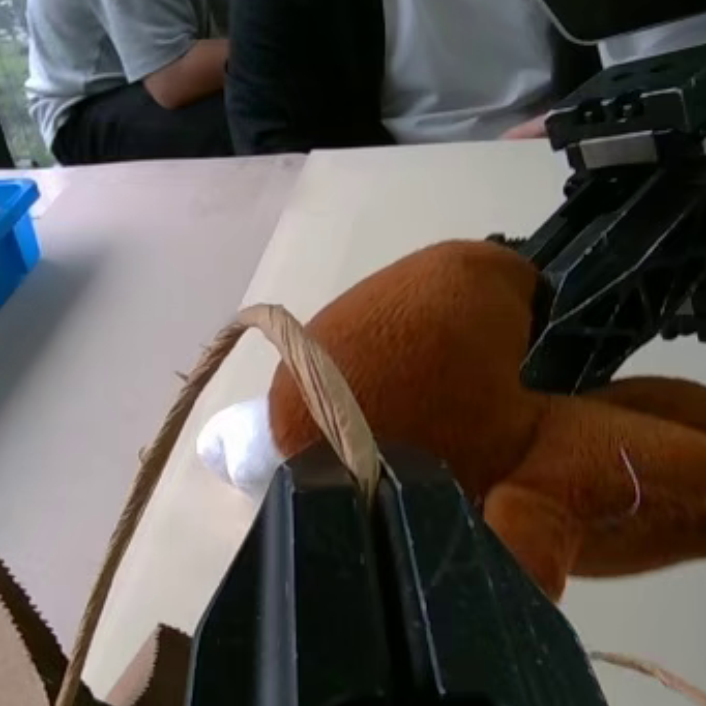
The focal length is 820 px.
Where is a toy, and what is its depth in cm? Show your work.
Location: (642, 473)
Opposite edges: (389, 267), (703, 555)
Span in pixels = sqrt((703 - 389)**2 + (555 - 267)**2) = 426 px
Actual span ~ 8.3 cm
Depth = focal length * actual span / span in pixels = 820 * 8.3 / 426 = 16.0 cm
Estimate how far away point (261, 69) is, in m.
0.897
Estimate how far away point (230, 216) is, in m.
0.654
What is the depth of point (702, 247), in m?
0.175
